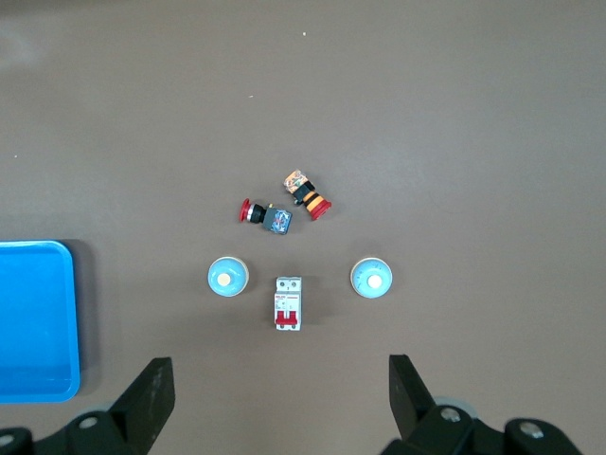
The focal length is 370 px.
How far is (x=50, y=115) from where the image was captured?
1.964ft

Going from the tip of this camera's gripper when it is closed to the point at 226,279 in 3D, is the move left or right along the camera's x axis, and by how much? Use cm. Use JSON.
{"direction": "left", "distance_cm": 10.7}

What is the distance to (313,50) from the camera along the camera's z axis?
57.3 centimetres

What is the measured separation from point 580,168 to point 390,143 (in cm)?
29.5

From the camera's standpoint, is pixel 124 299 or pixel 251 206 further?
pixel 124 299

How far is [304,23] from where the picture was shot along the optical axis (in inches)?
22.51

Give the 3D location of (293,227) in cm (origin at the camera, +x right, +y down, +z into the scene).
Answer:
(-1.9, -0.1, 58.8)

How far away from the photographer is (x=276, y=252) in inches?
23.24

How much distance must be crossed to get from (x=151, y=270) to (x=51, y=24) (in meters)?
0.433

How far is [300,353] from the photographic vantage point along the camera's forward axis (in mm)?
596

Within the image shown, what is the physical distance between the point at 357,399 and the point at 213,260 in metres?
0.327

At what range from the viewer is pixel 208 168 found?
0.589 meters

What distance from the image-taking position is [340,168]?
579mm

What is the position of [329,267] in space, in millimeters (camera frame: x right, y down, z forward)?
(40, 62, 588)

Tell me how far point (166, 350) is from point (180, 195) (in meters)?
0.258

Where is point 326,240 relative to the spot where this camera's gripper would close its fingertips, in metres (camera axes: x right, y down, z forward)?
(0.045, -0.041, 0.422)

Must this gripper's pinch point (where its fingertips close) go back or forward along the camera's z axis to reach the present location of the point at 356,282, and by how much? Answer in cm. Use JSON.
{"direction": "forward", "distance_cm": 39.4}

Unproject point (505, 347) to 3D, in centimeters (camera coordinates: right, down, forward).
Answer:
(31.9, 18.9, 57.9)

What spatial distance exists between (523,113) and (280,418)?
622 millimetres

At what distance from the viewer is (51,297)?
0.609 m

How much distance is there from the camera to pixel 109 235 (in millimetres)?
602

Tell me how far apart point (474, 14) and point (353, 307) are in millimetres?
492

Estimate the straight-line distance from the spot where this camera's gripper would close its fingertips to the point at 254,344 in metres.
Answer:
0.460

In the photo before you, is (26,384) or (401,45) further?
(26,384)
